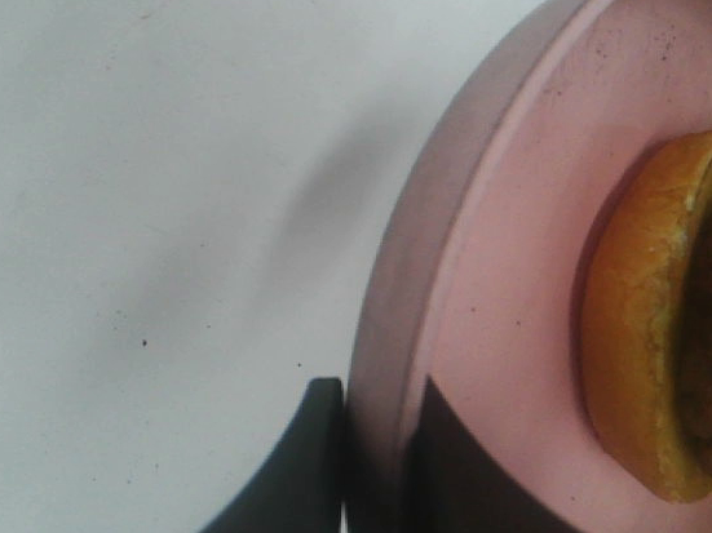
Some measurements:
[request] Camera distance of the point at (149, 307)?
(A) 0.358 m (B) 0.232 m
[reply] (B) 0.232 m
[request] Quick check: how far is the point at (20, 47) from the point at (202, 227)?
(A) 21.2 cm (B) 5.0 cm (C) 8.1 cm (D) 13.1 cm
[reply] (C) 8.1 cm
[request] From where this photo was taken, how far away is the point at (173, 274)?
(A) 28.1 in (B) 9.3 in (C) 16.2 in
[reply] (B) 9.3 in
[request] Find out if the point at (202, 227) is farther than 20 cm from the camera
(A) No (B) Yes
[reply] (B) Yes
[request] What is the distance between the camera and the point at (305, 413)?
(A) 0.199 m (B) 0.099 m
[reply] (B) 0.099 m
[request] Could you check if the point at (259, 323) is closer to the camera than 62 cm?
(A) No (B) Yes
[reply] (B) Yes
